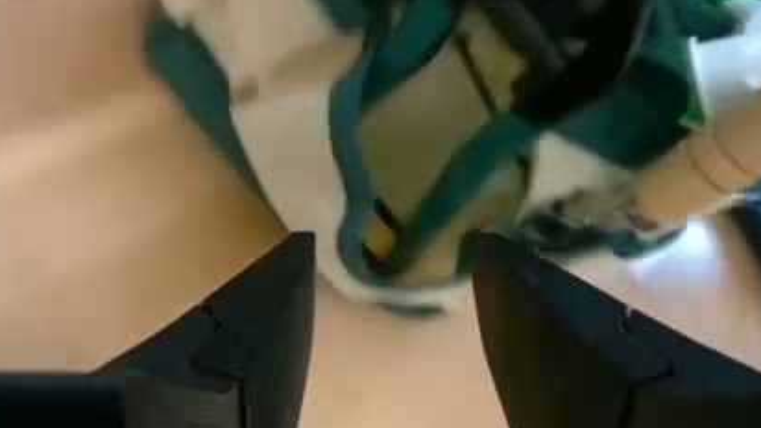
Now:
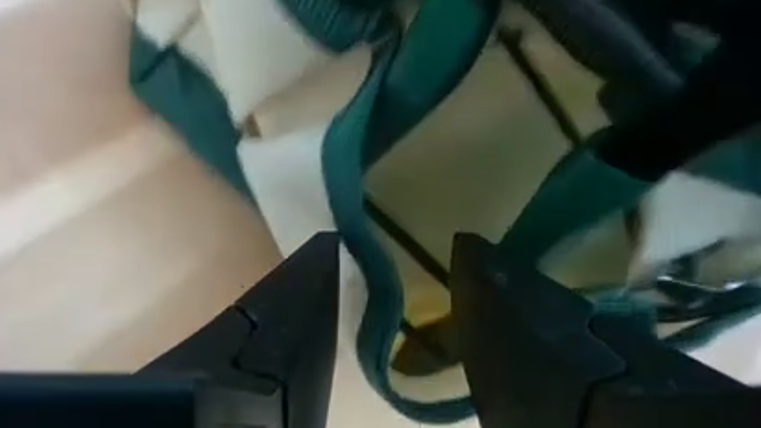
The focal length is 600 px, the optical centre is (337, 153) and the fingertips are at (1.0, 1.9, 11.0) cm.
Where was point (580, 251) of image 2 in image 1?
[486, 191]
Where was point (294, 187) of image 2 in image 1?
[289, 129]
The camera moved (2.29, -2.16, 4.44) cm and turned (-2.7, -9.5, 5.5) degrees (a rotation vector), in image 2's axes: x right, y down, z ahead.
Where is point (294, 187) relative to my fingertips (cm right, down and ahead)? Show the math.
Same point in image 1: (289, 129)
Lens distortion: small
With the camera's turn undone = (289, 129) rotated by (2.7, 9.5, -5.5) degrees = (385, 101)
Shift in x = 385 - 294 = 91 px
Pixels from centre = 385 - 337 = 48 px
Depth = (focal length * move right - pixels from centre * move ahead) / shift = (600 * 2.29 - 48 * 4.44) / 91 = (1374 - 213.12) / 91 = 1160.88 / 91 = 12.8 cm
Right of the camera = (x - centre x) * depth / focal length = (294 - 337) * 12.8 / 600 = -0.9 cm
Down from the camera = (y - centre y) * depth / focal length = (187 - 153) * 12.8 / 600 = 0.7 cm
Offset = (right, down, depth) - fingertips = (-0.9, 0.7, 12.8) - (1.0, 1.9, 11.0) = (-1.9, -1.2, 1.8) cm
Would the fingertips close on that exact spot? no
